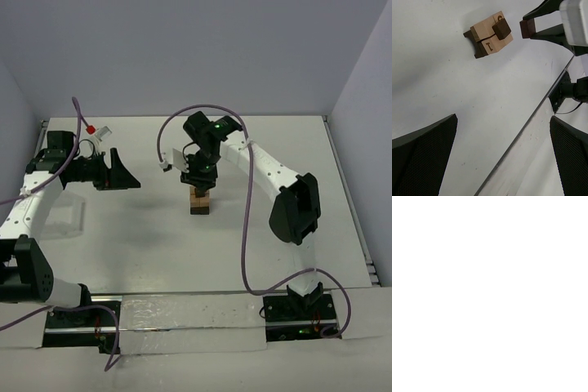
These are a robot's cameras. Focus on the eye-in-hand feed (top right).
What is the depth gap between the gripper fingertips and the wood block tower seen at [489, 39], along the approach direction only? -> 20.0 centimeters
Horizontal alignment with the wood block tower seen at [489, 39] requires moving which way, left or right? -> left
